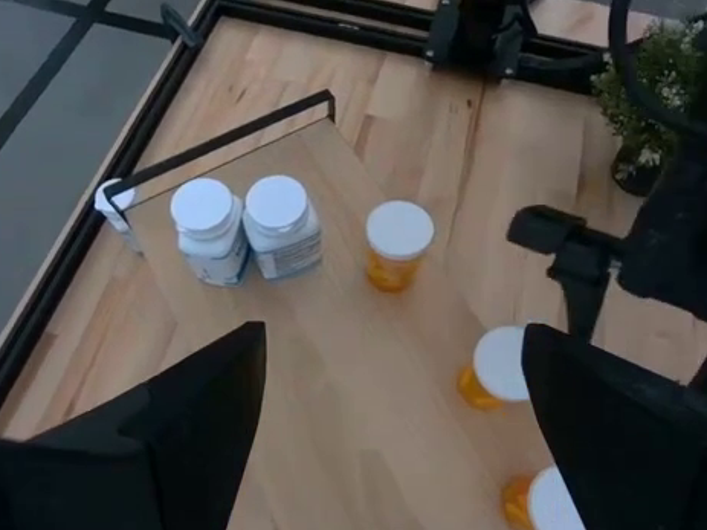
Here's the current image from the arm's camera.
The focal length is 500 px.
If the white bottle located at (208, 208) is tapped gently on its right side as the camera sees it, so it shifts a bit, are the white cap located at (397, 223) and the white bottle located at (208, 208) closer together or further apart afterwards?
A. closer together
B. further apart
B
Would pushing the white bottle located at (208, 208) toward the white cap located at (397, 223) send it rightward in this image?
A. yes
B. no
A
